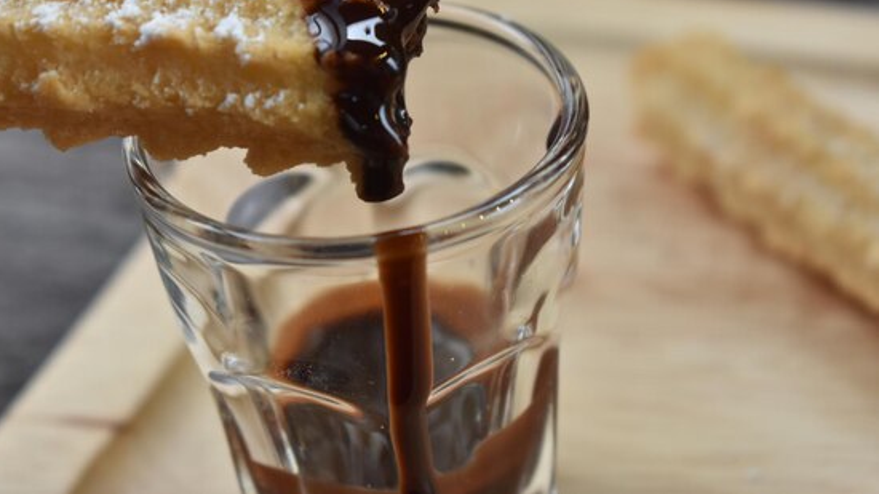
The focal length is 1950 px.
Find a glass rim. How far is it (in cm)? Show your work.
Pixel: (437, 227)
Edge pixels: (175, 231), (587, 106)
Size in the image = √((587 − 175)² + (231 − 106)²) = 431 px
Physical size ≈ 4.8 cm
Distance = focal length × physical size / size in the image = 1950 × 4.8 / 431 = 21.7 cm
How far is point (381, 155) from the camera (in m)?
0.20
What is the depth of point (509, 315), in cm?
22.8
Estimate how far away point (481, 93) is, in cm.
25.9
